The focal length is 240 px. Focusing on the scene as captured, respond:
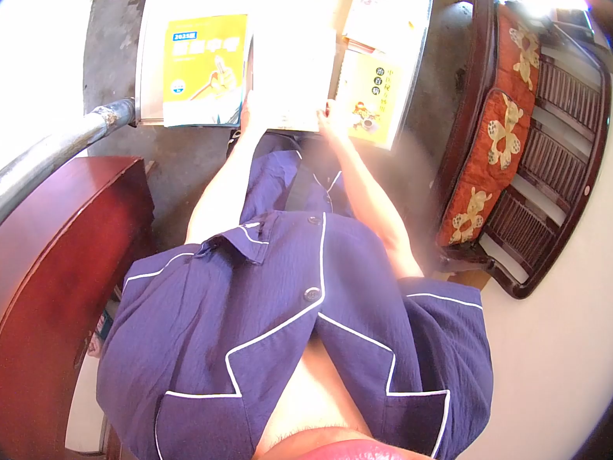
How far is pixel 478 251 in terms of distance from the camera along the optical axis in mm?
1305

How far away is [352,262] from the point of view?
0.256 meters

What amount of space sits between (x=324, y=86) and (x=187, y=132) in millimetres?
1001

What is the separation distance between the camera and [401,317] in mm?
205

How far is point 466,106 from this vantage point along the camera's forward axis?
39.31 inches

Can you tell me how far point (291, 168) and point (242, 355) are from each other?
0.396 metres

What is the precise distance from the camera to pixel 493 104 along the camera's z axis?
2.425ft

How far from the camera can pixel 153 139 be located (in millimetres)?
1137

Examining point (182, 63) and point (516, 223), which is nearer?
point (182, 63)

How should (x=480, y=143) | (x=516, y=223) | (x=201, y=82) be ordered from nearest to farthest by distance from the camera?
(x=201, y=82) → (x=480, y=143) → (x=516, y=223)

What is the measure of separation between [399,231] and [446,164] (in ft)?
3.575

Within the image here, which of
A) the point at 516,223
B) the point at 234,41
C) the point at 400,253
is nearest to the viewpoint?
the point at 400,253

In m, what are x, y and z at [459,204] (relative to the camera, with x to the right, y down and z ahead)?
(0.850, -0.133, 1.122)

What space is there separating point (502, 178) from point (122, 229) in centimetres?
208.0

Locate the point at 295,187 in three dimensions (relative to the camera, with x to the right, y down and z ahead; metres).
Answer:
(-0.019, -0.077, 0.432)

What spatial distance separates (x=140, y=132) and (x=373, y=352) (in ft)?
5.211

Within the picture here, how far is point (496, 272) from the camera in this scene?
3.710 ft

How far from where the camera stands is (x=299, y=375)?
0.594 ft

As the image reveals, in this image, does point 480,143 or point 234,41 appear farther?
point 480,143

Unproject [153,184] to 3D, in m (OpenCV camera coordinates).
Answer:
(-0.953, -0.285, 1.260)

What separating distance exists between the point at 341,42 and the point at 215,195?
0.505 metres

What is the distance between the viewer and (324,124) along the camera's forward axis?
1.582 feet

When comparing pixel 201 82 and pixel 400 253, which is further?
pixel 201 82
